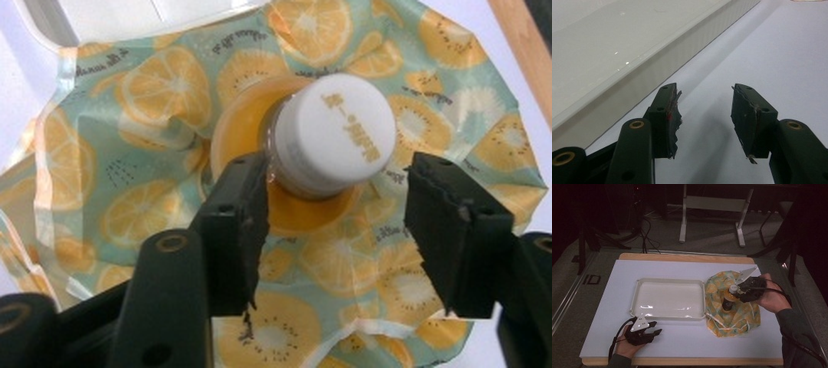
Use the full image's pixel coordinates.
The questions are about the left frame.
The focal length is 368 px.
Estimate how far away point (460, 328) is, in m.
0.226
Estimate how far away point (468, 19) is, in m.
0.336
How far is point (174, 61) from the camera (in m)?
0.169
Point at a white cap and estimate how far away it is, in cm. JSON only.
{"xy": [346, 132], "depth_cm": 9.3}
